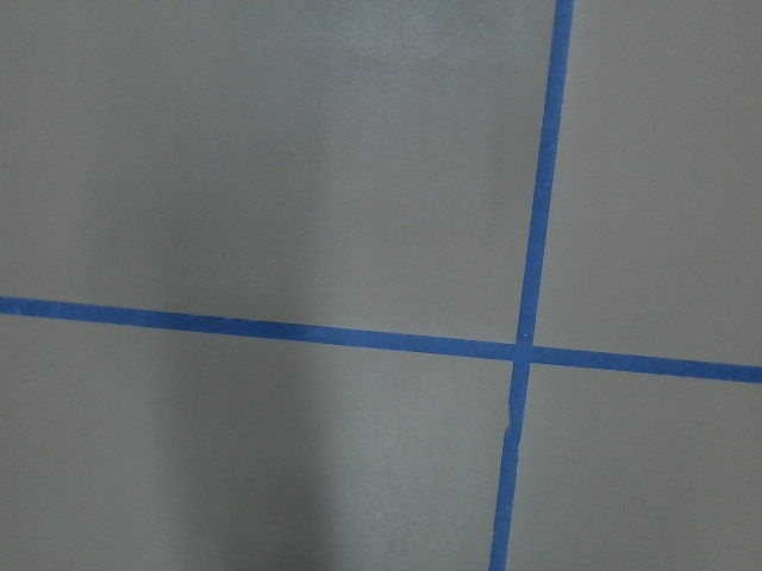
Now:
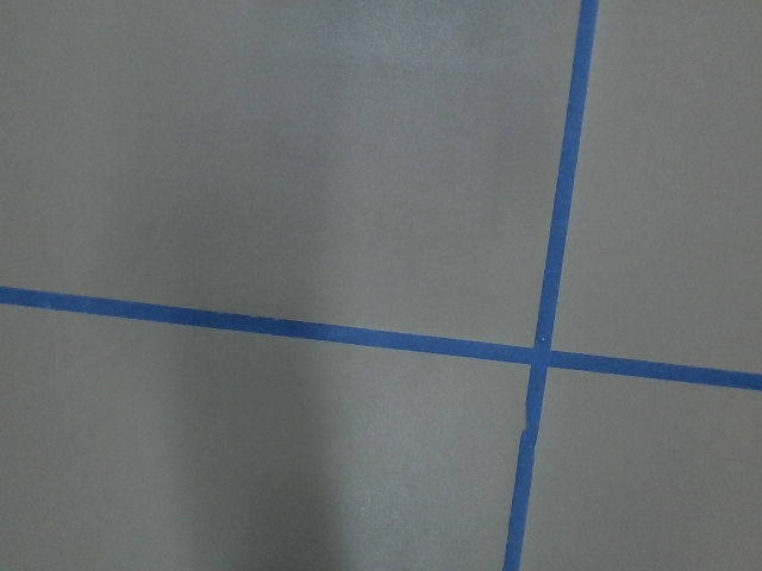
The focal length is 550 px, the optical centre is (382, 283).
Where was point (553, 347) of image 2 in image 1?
[535, 343]
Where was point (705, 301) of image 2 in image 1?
[690, 293]
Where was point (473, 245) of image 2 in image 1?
[452, 241]
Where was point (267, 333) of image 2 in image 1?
[243, 335]
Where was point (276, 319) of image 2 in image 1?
[252, 320]
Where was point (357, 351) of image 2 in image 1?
[336, 351]
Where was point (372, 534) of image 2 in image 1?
[355, 535]
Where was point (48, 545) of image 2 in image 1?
[29, 553]
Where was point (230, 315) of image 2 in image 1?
[205, 318]
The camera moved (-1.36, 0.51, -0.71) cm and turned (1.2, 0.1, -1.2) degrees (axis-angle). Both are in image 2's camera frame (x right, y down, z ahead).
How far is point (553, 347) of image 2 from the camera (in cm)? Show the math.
Same point in image 1: (535, 343)
Lens distortion: small
Corrected for the turn = (535, 343) rotated by (-1.2, -0.1, 1.2) degrees = (533, 358)
Parallax in x = 533 - 553 = -20 px
Pixels from centre = 533 - 382 = 151 px
Depth = (focal length * move right - pixels from centre * move ahead) / parallax = (550 * (-1.36) - 151 * (-0.71)) / (-20) = (-748 - (-107.21)) / (-20) = -640.79 / (-20) = 32.0 cm
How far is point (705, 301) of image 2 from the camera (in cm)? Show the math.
Same point in image 1: (690, 293)
Lens distortion: small
Corrected for the turn = (690, 293) rotated by (-1.2, -0.1, 1.2) degrees = (689, 311)
Parallax in x = 689 - 705 = -16 px
Pixels from centre = 689 - 382 = 307 px
Depth = (focal length * move right - pixels from centre * move ahead) / parallax = (550 * (-1.36) - 307 * (-0.71)) / (-16) = (-748 - (-217.97)) / (-16) = -530.03 / (-16) = 33.1 cm
